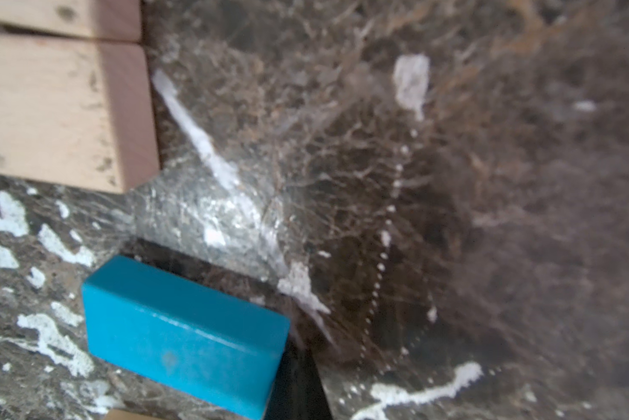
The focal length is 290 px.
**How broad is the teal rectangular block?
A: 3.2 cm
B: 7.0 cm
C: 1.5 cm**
A: 3.2 cm

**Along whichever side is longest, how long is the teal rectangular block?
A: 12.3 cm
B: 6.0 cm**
B: 6.0 cm

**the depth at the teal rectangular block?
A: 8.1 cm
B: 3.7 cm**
A: 8.1 cm

